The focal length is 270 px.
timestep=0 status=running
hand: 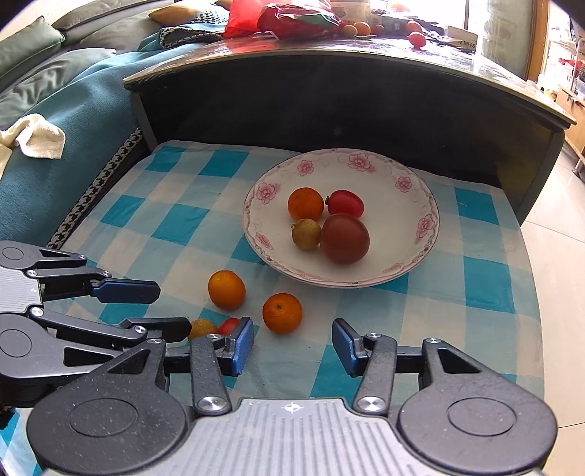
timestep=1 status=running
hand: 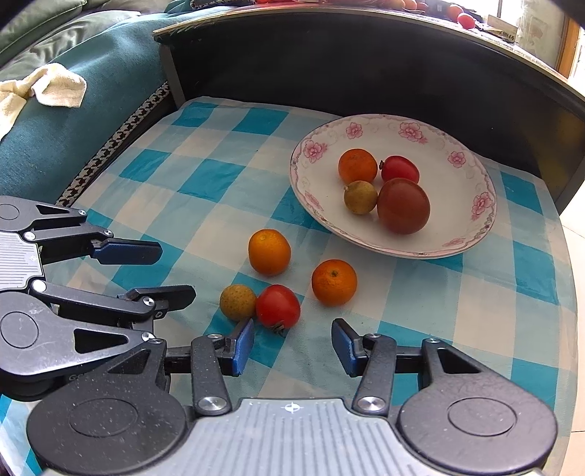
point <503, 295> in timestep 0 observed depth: 193 millimeters
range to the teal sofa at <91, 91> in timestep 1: 228 millimeters
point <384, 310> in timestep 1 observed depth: 177 millimeters
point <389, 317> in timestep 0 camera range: 203 millimeters
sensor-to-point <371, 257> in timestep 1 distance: 200 millimeters
